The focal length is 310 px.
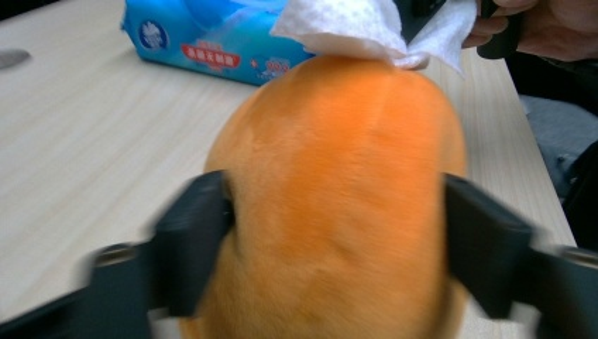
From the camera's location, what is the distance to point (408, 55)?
0.375 feet

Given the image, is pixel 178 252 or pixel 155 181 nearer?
pixel 178 252

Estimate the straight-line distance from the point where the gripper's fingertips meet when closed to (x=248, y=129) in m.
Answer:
0.04

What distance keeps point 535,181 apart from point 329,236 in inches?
9.07

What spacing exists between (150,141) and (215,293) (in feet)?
0.61

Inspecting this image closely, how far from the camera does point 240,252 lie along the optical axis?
0.268 ft

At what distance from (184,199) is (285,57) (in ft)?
0.71

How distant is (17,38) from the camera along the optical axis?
0.34m

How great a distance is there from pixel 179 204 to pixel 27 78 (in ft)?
1.07

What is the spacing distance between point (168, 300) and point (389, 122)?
0.07m

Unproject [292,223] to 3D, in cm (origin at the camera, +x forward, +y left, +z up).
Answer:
(7.6, 0.2, -1.3)

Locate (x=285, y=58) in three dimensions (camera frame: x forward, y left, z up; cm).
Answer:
(26.5, 1.2, 9.6)

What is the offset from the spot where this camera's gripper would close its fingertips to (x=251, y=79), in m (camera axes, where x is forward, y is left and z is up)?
(0.176, 0.054, 0.092)

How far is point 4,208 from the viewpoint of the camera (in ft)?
0.62

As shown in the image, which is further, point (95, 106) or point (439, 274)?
point (95, 106)

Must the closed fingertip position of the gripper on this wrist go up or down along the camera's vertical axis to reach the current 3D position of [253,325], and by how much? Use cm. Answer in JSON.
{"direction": "down", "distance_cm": 3.1}

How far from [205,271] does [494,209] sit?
0.233 feet

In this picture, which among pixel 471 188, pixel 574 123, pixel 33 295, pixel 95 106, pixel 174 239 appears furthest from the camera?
pixel 574 123

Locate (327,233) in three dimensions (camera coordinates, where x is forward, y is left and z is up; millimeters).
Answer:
(74, -7, -15)

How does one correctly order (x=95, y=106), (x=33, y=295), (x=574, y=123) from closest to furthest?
(x=33, y=295)
(x=95, y=106)
(x=574, y=123)

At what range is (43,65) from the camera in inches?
12.06

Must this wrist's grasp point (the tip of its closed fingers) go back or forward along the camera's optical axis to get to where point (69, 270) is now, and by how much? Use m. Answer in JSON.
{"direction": "forward", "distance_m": 0.049}

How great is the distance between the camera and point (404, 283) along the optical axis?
0.07 metres

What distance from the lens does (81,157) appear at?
0.22m

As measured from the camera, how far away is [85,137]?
0.24m

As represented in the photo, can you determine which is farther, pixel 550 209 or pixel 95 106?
pixel 95 106

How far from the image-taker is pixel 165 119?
0.26 metres
